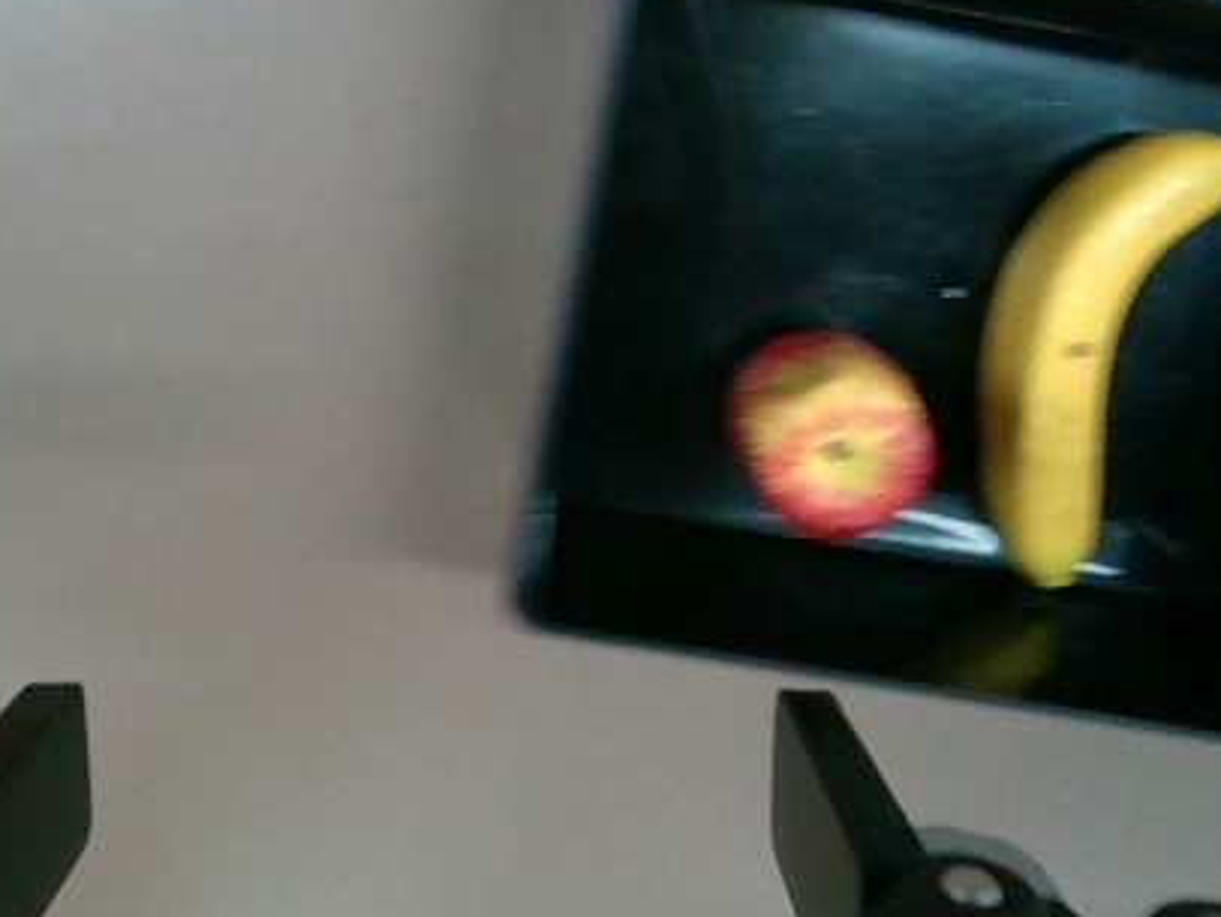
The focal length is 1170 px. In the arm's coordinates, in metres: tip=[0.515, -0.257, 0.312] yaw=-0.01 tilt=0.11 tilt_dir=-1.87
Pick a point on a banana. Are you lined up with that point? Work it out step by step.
Banana: at (1090, 245)
Spot straight below the gripper: (501, 312)
Error right in the picture ~ 0.214 m
Error up in the picture ~ 0.030 m
Picture right, in the arm's axes = (cos(yaw), sin(yaw)) = (cos(-0.01), sin(-0.01)) = (1.000, -0.010)
Picture up, in the arm's axes = (-sin(yaw), cos(yaw)) = (0.010, 1.000)
Move = error right * picture right + error up * picture up = 0.214 * (1.000, -0.010) + 0.030 * (0.010, 1.000) = (0.214, 0.028) m
Goal = tip + move = (0.515, -0.257) + (0.214, 0.028) = (0.729, -0.229) m
Distance to move = sqrt(0.214**2 + 0.028**2) = 0.216 m
Lined up (within 0.02 m)? 0.216 >= 0.02, so no
